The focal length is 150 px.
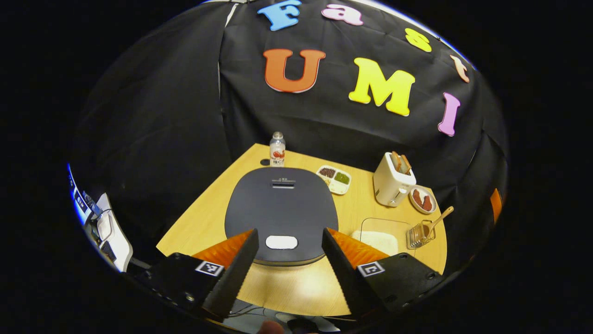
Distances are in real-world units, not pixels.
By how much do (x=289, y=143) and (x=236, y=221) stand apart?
0.631 metres

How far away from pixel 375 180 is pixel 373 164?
196 millimetres

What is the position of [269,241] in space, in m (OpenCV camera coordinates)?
(-0.040, 0.124, 0.197)

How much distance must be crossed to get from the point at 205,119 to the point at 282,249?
31.62 inches

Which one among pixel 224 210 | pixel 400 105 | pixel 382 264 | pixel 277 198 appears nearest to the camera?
pixel 382 264

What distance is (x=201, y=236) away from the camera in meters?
0.321

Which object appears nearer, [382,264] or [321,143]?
[382,264]

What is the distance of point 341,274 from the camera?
0.078 meters

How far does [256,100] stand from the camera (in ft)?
2.260

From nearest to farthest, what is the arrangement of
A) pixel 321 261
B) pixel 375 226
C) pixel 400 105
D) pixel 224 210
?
pixel 321 261
pixel 375 226
pixel 224 210
pixel 400 105

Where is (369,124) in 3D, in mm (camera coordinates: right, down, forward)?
(361, -247, 634)

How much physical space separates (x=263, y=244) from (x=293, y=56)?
0.816 metres

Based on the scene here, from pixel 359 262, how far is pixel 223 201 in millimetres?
464

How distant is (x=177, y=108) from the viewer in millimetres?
477

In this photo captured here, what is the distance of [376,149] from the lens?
2.254ft

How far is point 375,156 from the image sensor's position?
0.711m

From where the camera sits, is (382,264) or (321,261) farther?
(321,261)

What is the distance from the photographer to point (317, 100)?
636 millimetres

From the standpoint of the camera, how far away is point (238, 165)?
23.75 inches

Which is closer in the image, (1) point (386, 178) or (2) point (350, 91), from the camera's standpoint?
(1) point (386, 178)

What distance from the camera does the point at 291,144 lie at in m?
0.792

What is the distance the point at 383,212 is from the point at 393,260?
1.635ft

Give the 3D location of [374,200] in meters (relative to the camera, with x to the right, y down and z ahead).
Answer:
(0.309, 0.142, 0.512)
